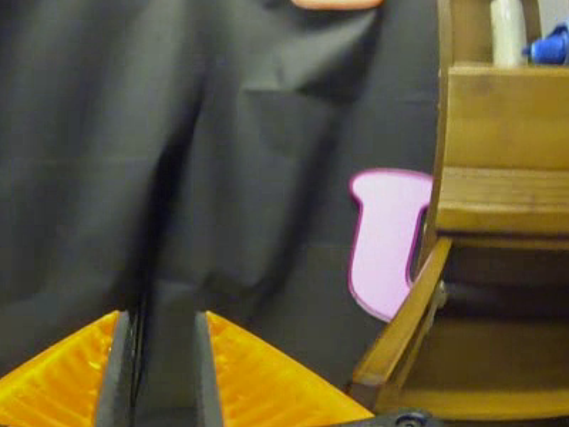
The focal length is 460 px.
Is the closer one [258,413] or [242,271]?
[258,413]

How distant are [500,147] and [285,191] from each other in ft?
1.455

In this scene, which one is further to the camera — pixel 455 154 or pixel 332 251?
pixel 332 251

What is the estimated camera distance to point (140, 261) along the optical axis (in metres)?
0.635

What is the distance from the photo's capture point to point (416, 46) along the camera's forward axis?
673 millimetres

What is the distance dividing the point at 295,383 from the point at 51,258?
0.490 meters

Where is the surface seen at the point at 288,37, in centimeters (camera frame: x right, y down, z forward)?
(1.5, -33.2, 71.7)

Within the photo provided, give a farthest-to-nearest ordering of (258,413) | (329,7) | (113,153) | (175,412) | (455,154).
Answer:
(175,412), (329,7), (113,153), (455,154), (258,413)

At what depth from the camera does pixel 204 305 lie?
746 mm

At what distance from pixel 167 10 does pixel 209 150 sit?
0.265 metres

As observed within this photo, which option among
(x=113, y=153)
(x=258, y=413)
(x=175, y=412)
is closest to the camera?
(x=258, y=413)

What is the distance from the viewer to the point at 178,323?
0.734m

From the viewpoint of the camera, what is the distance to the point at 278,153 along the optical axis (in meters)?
0.739

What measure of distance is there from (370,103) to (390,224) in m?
0.220

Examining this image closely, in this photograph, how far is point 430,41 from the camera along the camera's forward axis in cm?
66.7

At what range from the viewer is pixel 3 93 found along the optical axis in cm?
42.8

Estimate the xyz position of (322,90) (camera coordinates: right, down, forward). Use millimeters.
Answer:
(66, -222, 716)

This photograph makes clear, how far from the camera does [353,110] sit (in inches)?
28.40

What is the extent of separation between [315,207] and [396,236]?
0.149m

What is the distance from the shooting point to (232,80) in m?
0.721

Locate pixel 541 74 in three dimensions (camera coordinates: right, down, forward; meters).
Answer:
(0.216, -0.107, 0.314)

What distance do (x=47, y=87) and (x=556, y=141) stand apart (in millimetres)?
545

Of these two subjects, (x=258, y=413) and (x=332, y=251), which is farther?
(x=332, y=251)
